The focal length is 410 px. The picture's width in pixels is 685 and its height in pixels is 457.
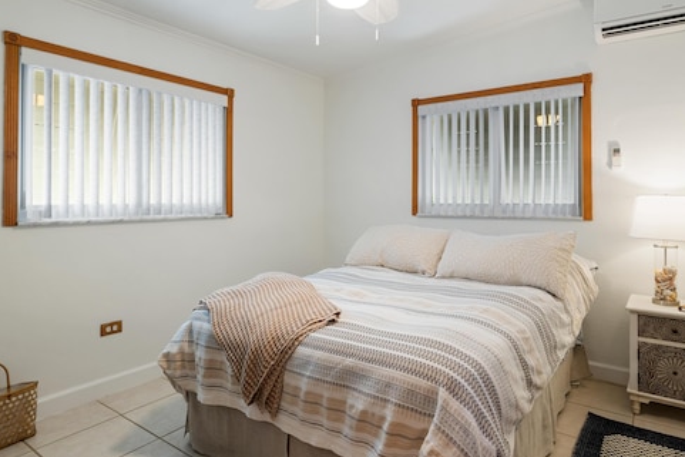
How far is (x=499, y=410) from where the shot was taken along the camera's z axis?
135 cm

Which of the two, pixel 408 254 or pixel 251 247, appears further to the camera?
pixel 251 247

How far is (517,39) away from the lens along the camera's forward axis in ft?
9.46

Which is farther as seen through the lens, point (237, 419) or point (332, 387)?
point (237, 419)

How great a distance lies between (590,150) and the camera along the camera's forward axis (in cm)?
260

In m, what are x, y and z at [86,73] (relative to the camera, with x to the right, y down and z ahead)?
(-1.58, -0.98, 2.68)

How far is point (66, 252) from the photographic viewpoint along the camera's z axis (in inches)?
106

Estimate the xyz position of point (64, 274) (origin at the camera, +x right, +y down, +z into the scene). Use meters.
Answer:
(-1.65, 0.26, 2.69)

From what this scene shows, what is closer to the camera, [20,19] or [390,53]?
[20,19]

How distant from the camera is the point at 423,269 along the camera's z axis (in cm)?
278

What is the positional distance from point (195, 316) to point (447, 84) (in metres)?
2.61

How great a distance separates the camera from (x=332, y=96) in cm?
420

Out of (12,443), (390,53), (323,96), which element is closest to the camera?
(12,443)

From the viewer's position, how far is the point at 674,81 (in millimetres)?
2260

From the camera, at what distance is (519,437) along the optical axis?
1.56 metres

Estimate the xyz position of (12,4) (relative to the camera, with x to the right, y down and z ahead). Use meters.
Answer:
(-1.82, -1.26, 2.41)

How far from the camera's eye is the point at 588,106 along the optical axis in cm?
258

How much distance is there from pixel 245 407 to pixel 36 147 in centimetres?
201

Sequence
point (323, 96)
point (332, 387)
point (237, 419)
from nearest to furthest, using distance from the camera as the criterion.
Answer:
1. point (332, 387)
2. point (237, 419)
3. point (323, 96)

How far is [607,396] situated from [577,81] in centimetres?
206

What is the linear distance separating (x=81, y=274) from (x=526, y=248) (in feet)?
8.96

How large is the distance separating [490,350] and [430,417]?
14.0 inches

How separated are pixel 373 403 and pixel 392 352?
172 millimetres
